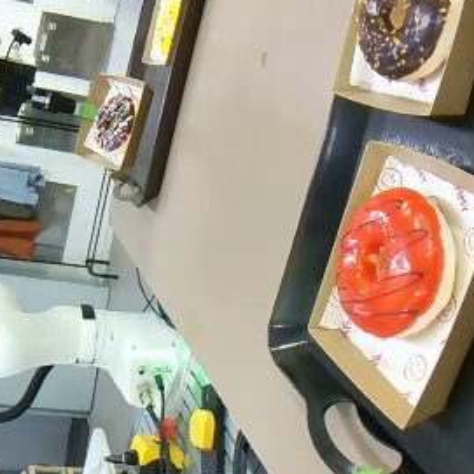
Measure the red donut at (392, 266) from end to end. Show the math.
Physical size: about 9.1 cm
Edges: (377, 337), (406, 189)
Size in pixels = sqrt((406 - 377)^2 + (337 - 189)^2) = 151 px
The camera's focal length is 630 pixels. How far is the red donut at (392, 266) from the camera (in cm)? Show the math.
Depth = focal length * physical size / size in pixels = 630 * 9.1 / 151 = 38.0 cm
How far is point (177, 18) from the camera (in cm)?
86.7
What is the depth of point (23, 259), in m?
4.60
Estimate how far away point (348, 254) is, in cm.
39.1
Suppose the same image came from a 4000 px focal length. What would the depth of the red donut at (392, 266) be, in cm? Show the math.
Depth = focal length * physical size / size in pixels = 4000 * 9.1 / 151 = 241.1 cm
